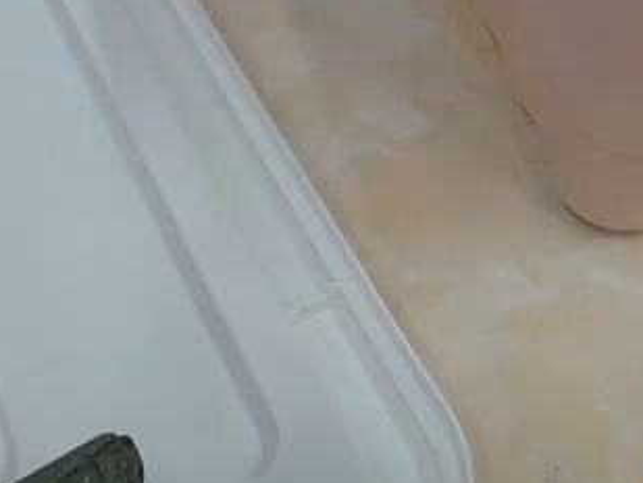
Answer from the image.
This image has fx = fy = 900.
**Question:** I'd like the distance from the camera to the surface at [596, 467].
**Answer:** About 7.8 inches.

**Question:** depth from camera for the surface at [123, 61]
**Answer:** About 10.7 inches.

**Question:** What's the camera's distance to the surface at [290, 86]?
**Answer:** About 10.7 inches.

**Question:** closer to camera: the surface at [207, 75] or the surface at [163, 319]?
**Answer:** The surface at [163, 319].

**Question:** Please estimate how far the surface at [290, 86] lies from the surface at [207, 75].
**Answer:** About 1.0 inches.

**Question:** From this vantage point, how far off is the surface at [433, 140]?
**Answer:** About 10.1 inches.

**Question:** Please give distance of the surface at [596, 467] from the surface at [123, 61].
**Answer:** About 6.8 inches.

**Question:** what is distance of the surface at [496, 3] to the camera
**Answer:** About 10.0 inches.

